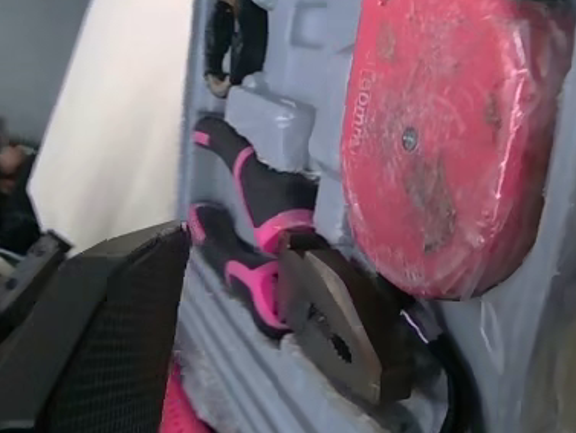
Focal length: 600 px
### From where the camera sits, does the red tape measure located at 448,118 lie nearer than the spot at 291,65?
Yes

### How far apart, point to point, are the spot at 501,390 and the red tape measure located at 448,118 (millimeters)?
44 millimeters

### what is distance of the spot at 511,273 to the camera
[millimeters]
91 millimeters

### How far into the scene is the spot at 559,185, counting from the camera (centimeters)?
7.8 centimeters

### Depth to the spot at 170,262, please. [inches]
3.7 inches

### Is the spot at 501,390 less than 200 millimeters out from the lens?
Yes

